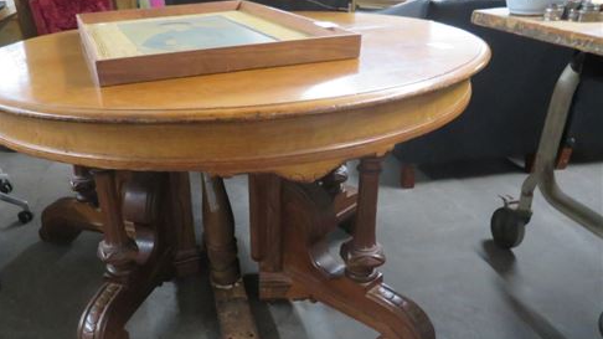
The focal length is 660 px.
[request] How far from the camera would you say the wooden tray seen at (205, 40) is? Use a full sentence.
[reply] The picture puts the wooden tray seen at (205, 40) at a depth of 1.44 meters.
